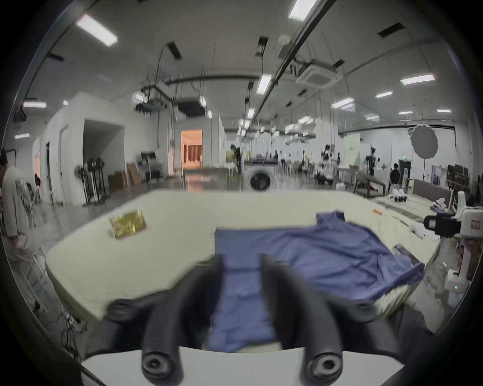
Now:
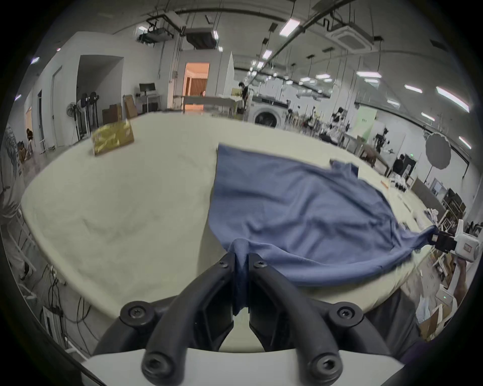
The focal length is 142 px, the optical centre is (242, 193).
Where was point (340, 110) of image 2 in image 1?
[327, 147]
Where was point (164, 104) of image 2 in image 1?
[166, 172]
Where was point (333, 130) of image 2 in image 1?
[326, 168]
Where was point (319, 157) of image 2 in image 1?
[305, 214]
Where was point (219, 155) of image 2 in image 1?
[217, 238]
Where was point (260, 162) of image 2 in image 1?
[250, 240]
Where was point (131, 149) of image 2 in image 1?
[145, 236]
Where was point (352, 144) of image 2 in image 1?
[347, 174]
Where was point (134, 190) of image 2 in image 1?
[157, 275]
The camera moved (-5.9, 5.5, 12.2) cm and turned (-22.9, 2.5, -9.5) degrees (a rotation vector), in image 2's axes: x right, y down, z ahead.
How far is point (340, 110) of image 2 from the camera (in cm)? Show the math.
Match in image 1: (327, 147)
Lens distortion: too large to triangulate
Depth: about 373.2 cm
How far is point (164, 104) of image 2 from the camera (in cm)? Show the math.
Match in image 1: (166, 172)
Lens distortion: too large to triangulate
Depth: about 492.4 cm
